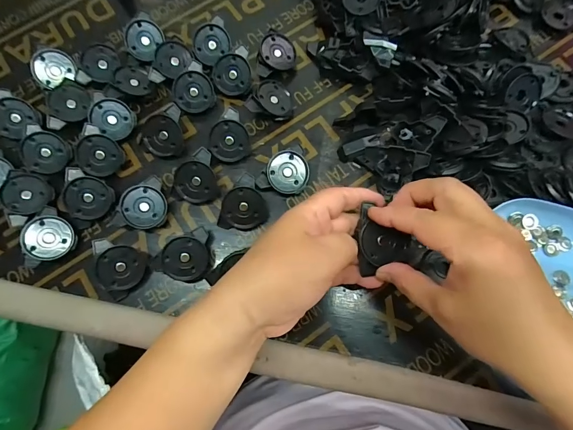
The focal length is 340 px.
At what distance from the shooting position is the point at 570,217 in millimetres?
321

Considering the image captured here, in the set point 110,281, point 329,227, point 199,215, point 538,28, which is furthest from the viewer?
point 538,28

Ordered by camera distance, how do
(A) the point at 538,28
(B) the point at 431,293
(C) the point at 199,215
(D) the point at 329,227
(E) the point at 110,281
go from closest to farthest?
(B) the point at 431,293 < (D) the point at 329,227 < (E) the point at 110,281 < (C) the point at 199,215 < (A) the point at 538,28

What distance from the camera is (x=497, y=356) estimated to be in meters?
0.20

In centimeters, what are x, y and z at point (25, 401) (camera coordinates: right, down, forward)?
(-66.2, 47.4, 85.8)

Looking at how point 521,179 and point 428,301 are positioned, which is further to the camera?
point 521,179

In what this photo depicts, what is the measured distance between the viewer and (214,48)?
15.07 inches

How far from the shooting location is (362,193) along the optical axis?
0.28 m

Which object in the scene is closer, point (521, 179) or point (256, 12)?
point (521, 179)

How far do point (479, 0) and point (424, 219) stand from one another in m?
0.28

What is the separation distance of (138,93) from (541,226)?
1.447ft

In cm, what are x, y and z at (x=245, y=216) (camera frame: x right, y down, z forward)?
(-4.1, 0.1, 33.7)

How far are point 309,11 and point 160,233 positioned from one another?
12.50 inches

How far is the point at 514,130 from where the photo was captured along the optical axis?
0.35 metres

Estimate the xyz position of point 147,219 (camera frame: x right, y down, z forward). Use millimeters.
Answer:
(-138, 5, 336)

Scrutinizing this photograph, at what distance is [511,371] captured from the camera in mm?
196

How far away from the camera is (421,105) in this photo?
1.140 ft

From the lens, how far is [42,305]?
322mm

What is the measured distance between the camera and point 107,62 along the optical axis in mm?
379

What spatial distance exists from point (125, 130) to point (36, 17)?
0.21m

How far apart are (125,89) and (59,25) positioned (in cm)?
15.2

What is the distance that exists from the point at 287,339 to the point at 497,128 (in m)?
0.29

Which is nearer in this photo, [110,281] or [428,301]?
[428,301]
